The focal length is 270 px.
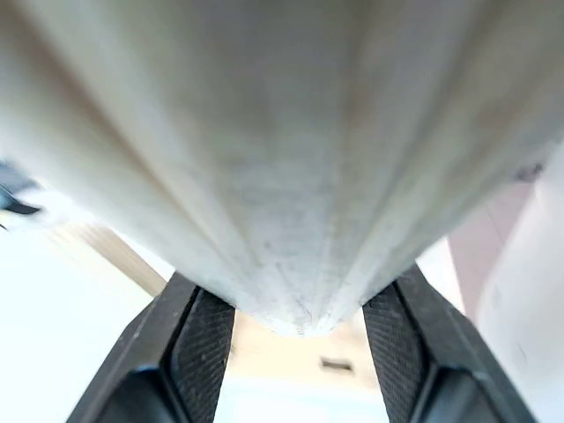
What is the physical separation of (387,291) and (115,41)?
0.227 ft

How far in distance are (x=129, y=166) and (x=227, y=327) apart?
5.6cm

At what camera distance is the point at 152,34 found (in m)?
0.03

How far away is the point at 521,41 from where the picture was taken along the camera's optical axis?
0.03 m

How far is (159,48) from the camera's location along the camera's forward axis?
0.095ft

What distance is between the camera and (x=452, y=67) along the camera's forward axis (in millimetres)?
32

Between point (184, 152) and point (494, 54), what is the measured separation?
41 millimetres

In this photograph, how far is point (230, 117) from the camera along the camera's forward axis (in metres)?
0.03

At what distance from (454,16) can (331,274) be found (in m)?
0.05

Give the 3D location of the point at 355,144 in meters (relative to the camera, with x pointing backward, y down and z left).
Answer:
(-0.037, -0.012, -0.009)

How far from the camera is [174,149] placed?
3.6 centimetres

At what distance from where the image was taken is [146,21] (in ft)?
0.09

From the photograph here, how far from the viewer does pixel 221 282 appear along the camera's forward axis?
0.06 m

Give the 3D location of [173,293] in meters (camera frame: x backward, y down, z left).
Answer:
(-0.065, 0.016, 0.028)

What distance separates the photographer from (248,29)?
28 millimetres

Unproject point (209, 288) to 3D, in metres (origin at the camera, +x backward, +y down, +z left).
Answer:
(-0.067, 0.015, 0.020)
